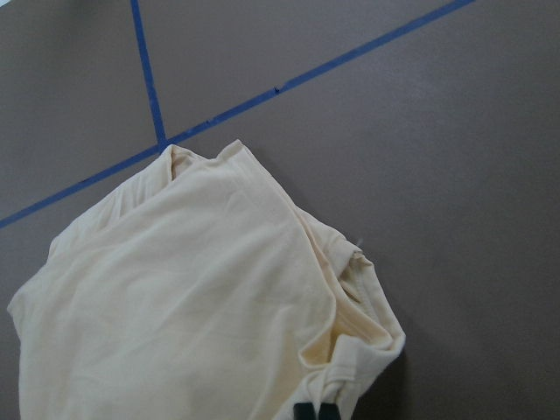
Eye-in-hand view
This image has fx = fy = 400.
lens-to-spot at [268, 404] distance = 26.1 cm
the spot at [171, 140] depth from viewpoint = 40.3 cm
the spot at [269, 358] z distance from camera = 27.3 cm
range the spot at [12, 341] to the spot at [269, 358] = 26.4 cm
